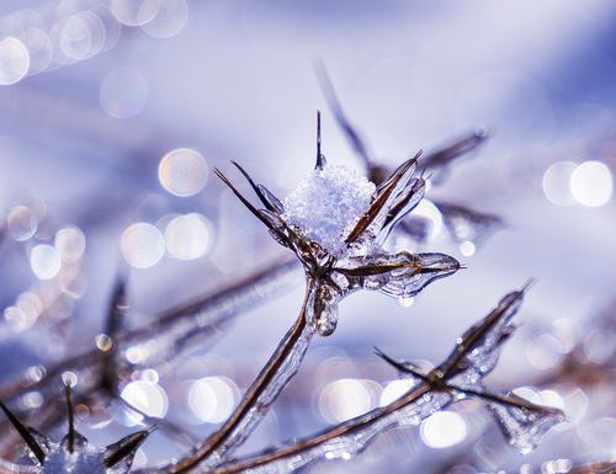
Length of the pointed spike at (341, 115) (longest side) in centimetres? Digits only. 1.2
Give me the width of the ice-covered plant at (328, 271), please. Report lengths in centimetres. Digits only. 1.9
Roughly how far is the ice-covered plant at (328, 271) from the pointed spike at (341, 115) in the actual scene in centimetres? Digits only. 3.0
